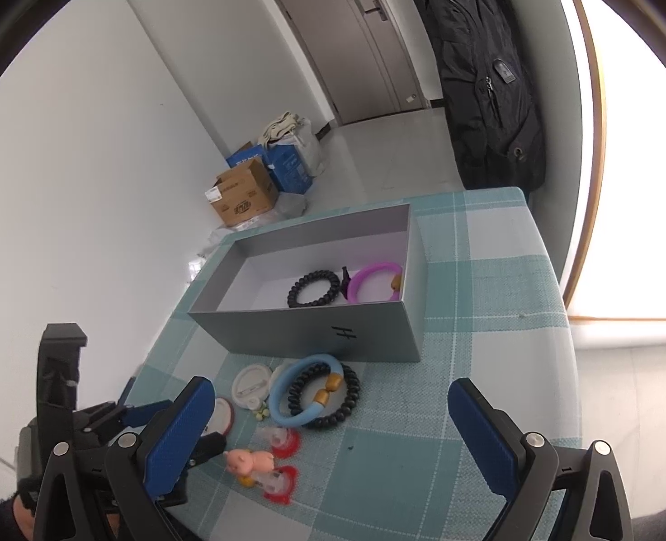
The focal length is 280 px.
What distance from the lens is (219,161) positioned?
1285mm

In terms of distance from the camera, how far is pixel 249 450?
0.543 feet

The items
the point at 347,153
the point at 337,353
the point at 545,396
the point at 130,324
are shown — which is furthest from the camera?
the point at 347,153

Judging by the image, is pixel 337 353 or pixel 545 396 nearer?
pixel 545 396

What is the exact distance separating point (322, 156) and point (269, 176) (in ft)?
1.852

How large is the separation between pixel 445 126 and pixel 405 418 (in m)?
1.916

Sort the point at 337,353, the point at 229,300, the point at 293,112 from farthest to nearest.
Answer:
the point at 293,112
the point at 229,300
the point at 337,353

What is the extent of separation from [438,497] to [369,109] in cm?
264.4

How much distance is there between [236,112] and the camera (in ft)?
4.621

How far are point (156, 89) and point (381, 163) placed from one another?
123.2 centimetres

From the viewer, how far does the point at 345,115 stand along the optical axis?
2.318 m

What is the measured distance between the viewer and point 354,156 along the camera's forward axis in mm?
1669

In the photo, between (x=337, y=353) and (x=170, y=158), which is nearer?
(x=337, y=353)

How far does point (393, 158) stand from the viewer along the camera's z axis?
4.754 feet

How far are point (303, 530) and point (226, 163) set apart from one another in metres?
1.515

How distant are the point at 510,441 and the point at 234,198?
49.76 inches

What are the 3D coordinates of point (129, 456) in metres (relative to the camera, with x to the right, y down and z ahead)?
(-0.057, 0.050, 0.049)

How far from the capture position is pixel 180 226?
1093 millimetres

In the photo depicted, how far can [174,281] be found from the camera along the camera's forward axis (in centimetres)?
106.3

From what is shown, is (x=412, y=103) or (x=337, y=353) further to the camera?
(x=412, y=103)

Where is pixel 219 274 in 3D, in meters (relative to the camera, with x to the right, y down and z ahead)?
(-0.108, 0.002, 0.253)

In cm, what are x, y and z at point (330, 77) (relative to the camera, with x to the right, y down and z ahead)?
(-2.0, -173.3, 205.9)

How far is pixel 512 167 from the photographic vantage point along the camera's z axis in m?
0.348
